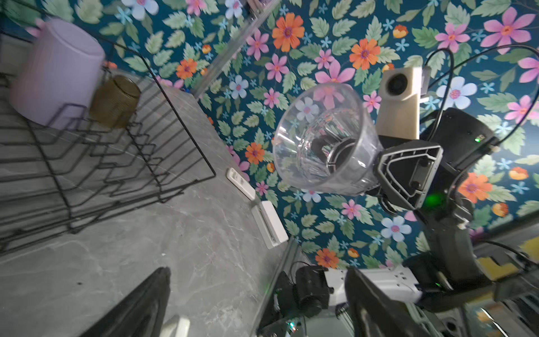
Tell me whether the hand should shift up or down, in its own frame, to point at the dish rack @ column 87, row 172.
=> down
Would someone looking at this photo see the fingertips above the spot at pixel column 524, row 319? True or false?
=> true
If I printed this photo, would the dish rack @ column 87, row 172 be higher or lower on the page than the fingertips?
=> higher
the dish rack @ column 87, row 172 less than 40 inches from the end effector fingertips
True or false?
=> true
